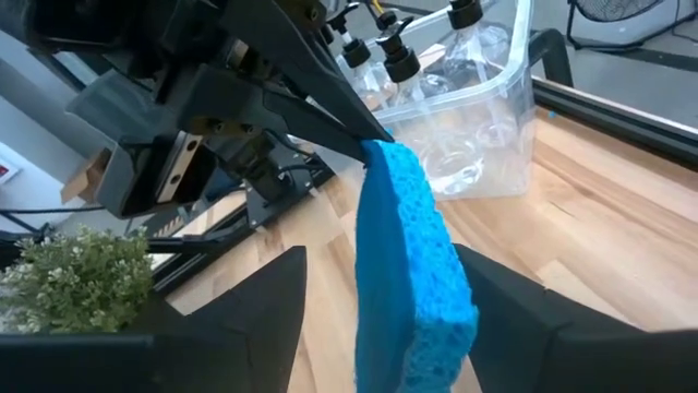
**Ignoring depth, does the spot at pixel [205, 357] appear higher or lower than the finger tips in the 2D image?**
Lower

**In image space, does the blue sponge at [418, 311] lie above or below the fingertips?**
Below

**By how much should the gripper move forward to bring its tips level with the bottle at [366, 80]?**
36 centimeters

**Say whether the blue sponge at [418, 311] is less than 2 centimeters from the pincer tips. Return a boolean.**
False

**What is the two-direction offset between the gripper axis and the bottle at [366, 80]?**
1 centimeter right / 4 centimeters up

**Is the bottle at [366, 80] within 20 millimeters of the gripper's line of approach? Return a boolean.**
False

